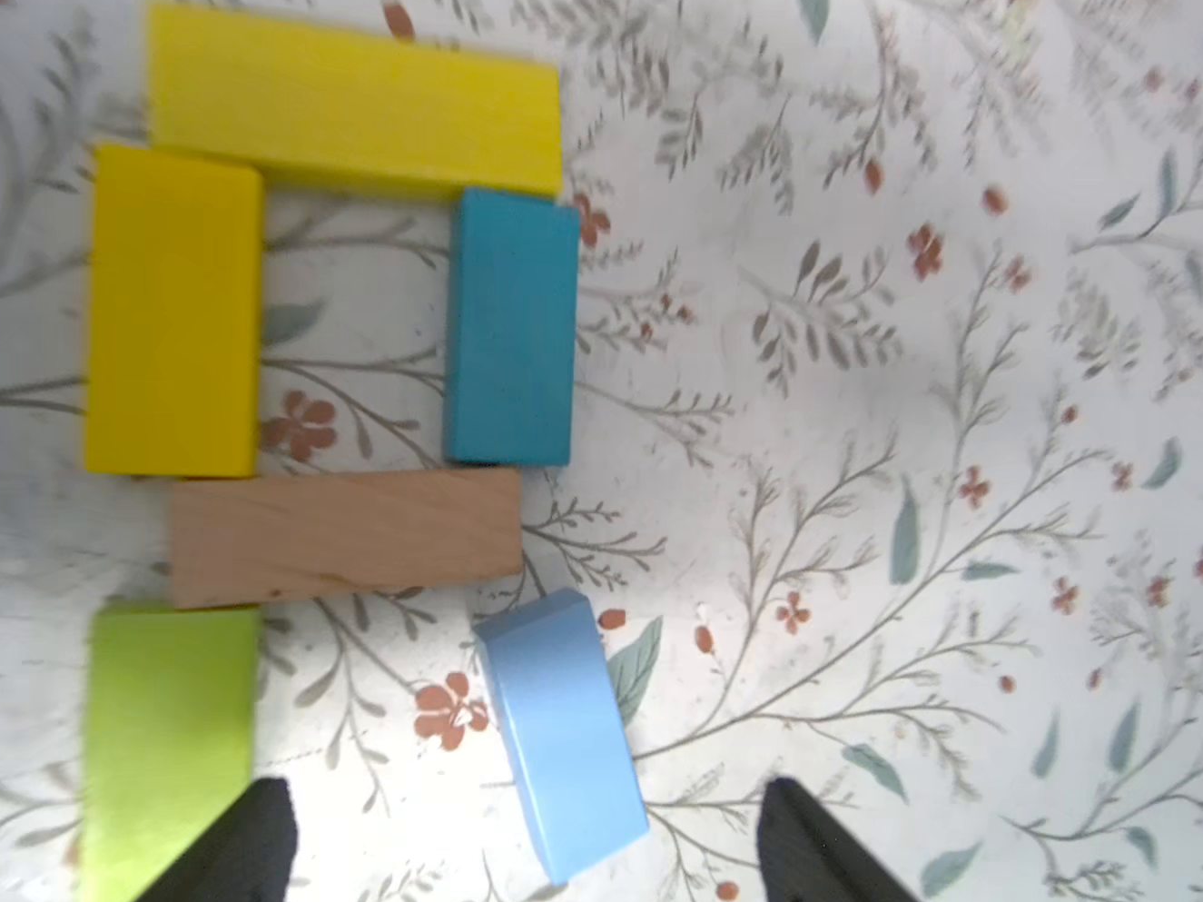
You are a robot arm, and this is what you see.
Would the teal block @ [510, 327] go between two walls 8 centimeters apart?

Yes

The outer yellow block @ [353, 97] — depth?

It's 13 centimeters away.

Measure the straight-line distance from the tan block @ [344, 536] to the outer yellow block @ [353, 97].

The distance is about 9 centimeters.

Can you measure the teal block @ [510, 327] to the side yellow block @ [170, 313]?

Close to 7 centimeters.

